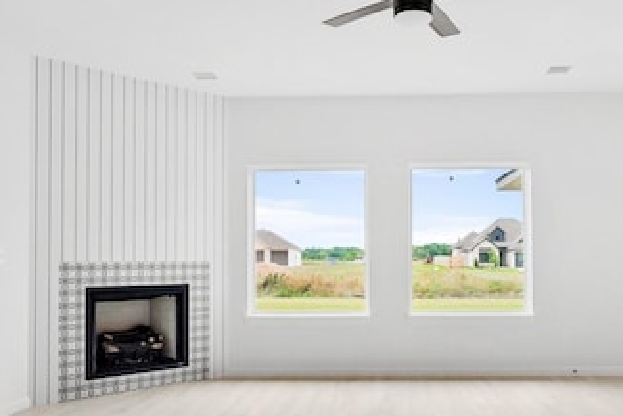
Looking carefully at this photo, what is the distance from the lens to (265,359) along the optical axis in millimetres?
6005

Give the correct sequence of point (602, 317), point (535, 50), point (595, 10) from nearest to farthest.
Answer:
point (595, 10) → point (535, 50) → point (602, 317)

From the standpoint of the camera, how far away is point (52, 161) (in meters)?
5.21

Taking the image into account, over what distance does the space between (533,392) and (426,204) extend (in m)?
2.12

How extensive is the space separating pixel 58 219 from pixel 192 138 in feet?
4.81

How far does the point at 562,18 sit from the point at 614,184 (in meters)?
2.33

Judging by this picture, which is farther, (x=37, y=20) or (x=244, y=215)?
(x=244, y=215)

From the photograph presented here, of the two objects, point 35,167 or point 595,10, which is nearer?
point 595,10

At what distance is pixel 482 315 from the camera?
5857 mm

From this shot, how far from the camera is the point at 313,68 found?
5.34 m

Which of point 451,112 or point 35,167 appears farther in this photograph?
point 451,112

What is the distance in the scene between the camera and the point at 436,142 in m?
6.11

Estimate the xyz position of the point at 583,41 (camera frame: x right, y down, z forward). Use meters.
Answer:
(2.07, -1.26, 4.57)

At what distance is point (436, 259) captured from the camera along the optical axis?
240 inches

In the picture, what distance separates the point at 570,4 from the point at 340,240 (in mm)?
3147

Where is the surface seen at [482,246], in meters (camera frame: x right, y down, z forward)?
(1.75, 0.40, 6.07)

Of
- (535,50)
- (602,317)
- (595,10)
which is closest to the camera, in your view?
(595,10)

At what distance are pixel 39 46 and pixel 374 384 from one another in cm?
389

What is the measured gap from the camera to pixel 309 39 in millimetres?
4686

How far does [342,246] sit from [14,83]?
3154 millimetres

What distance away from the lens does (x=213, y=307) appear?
601cm

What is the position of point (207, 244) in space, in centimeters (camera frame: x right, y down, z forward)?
(-99, 37, 608)

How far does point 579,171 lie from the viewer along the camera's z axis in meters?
5.87
